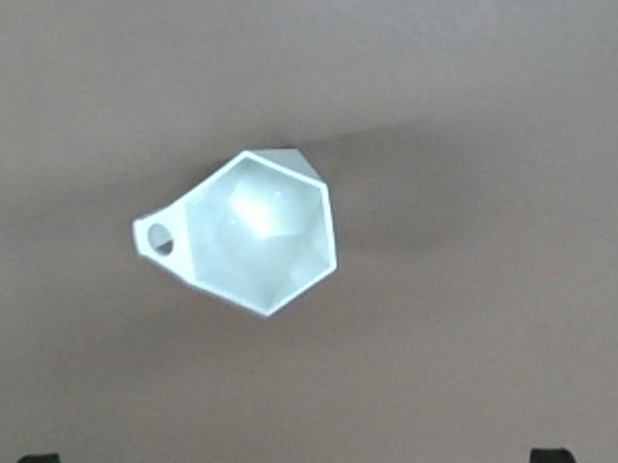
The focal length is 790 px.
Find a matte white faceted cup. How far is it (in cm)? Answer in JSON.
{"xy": [207, 235], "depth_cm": 44.4}
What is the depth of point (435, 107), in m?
0.489
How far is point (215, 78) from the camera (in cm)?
48.9
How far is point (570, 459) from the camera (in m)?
0.139
